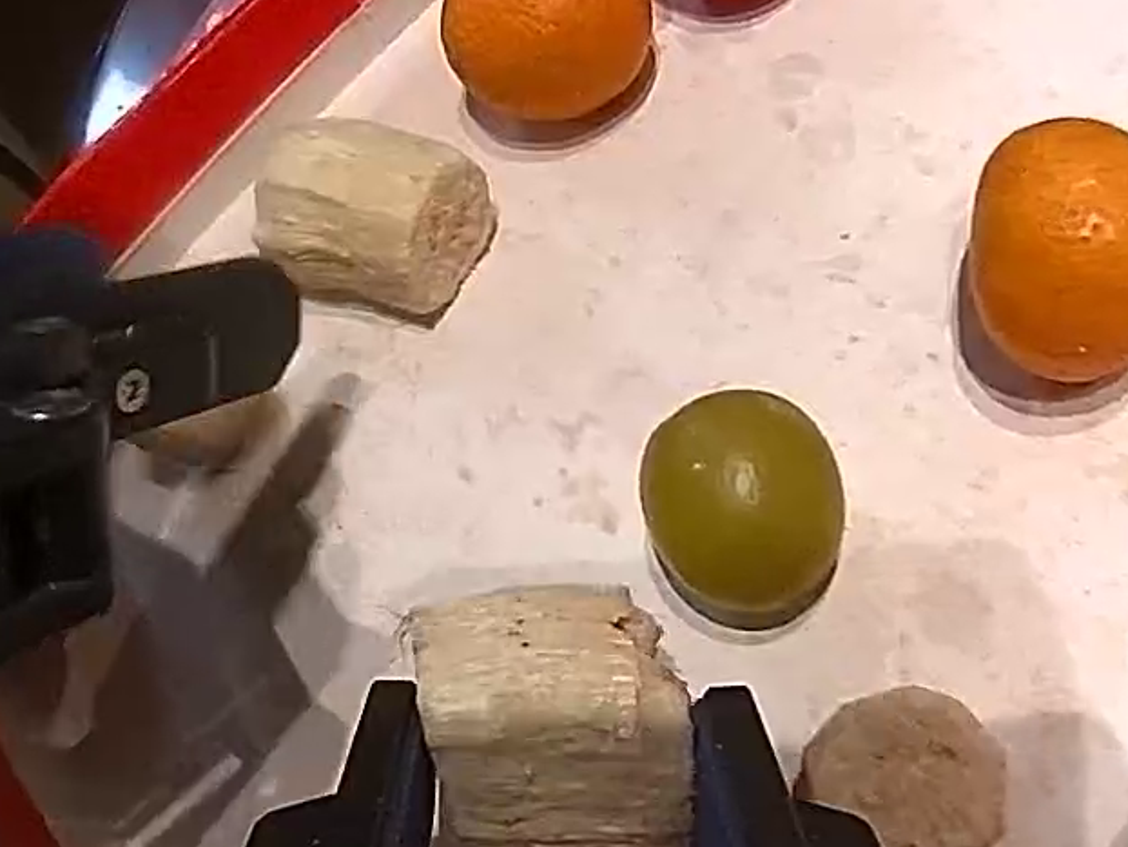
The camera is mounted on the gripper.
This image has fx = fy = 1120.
With the pale sugarcane chunk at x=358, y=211 as the goal, is the required motion of the orange at x=1083, y=218 to the left or to the right in the image?
left
Fingers open to 2.5cm. Is the pale sugarcane chunk narrow enough for them?
no
